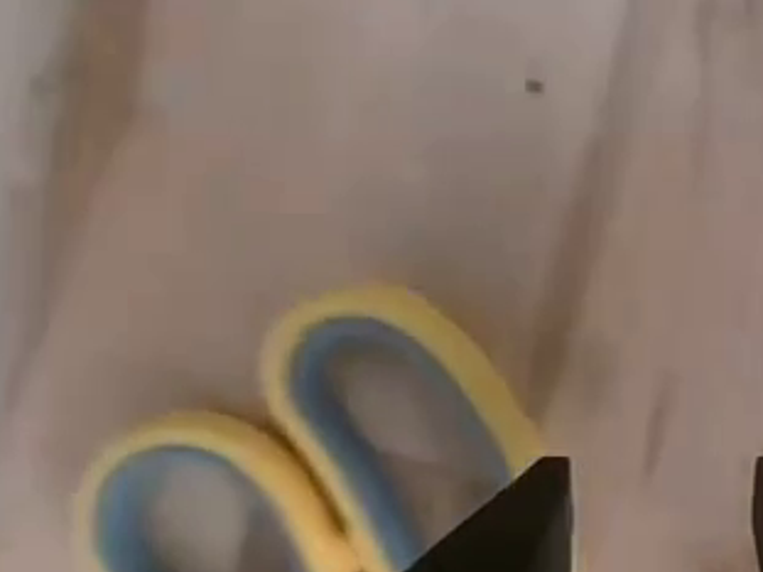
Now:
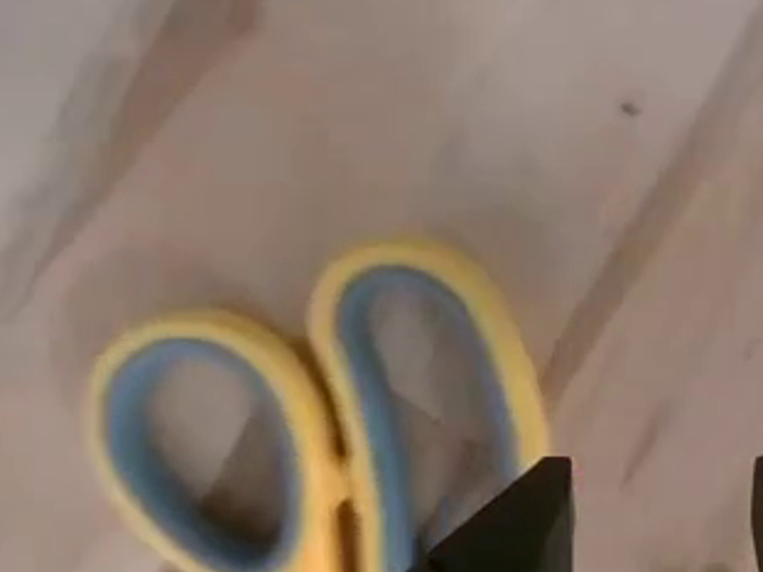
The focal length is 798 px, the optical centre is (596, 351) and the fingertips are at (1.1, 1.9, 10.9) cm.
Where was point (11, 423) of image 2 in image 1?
out of view
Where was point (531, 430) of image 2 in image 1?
[521, 449]
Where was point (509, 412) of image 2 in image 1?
[495, 441]
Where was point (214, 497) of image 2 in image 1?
out of view
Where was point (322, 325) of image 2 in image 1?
[281, 394]
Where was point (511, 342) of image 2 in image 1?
[479, 369]
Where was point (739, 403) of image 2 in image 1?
[741, 371]
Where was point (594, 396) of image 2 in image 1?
[586, 397]
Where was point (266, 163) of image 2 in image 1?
[191, 248]
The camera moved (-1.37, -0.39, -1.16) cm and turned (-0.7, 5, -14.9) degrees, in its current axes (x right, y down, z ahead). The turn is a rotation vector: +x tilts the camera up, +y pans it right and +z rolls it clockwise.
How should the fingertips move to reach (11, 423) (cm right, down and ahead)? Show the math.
Match in image 1: out of view, so can't triangulate
Depth by eye ~ 13.6 cm
Right of the camera = (x - centre x) * depth / focal length = (11 - 596) * 13.6 / 798 = -10.0 cm
Down from the camera = (y - centre y) * depth / focal length = (423 - 351) * 13.6 / 798 = 1.2 cm
From the fingertips = (right, down, depth) - fingertips = (-10.0, 1.2, 13.6) - (1.1, 1.9, 10.9) = (-11.1, -0.7, 2.7) cm
Between the fingers? no
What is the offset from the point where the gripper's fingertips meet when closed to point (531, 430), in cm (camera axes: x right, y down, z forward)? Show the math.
Match in image 1: (521, 449)
Lens distortion: small
Corrected for the turn = (521, 449) rotated by (0.7, -5, 14.9) degrees = (429, 409)
Shift in x = 429 - 531 = -102 px
Pixels from centre = 429 - 596 = -167 px
Depth = (focal length * move right - pixels from centre * move ahead) / shift = (798 * (-1.37) - (-167) * (-1.16)) / (-102) = (-1093.26 - 193.72) / (-102) = -1286.98 / (-102) = 12.6 cm
Right of the camera = (x - centre x) * depth / focal length = (531 - 596) * 12.6 / 798 = -1.0 cm
Down from the camera = (y - centre y) * depth / focal length = (430 - 351) * 12.6 / 798 = 1.2 cm
From the fingertips = (right, down, depth) - fingertips = (-1.0, 1.2, 12.6) - (1.1, 1.9, 10.9) = (-2.1, -0.7, 1.7) cm
Between the fingers? no
